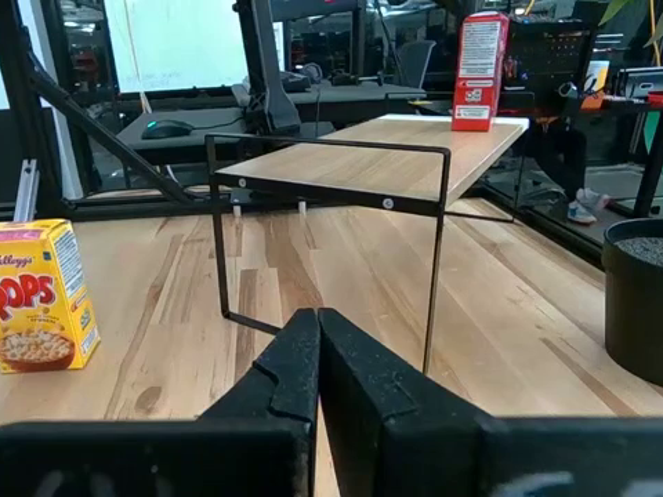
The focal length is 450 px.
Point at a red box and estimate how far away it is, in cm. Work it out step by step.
Location: (482, 33)
Edge pixels: (458, 69), (500, 74)
Apparent size = sqrt((500 - 458)^2 + (74 - 69)^2) = 42 px
Physical size: about 4.5 cm
Depth = focal length * physical size / apparent size = 450 * 4.5 / 42 = 48.2 cm
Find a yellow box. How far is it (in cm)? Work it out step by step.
Location: (22, 262)
Edge pixels: (12, 223), (48, 369)
Apparent size = sqrt((48 - 12)^2 + (369 - 223)^2) = 150 px
Physical size: about 12.5 cm
Depth = focal length * physical size / apparent size = 450 * 12.5 / 150 = 37.5 cm
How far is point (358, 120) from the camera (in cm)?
111.0
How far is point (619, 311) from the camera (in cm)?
34.5
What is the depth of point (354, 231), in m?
0.651
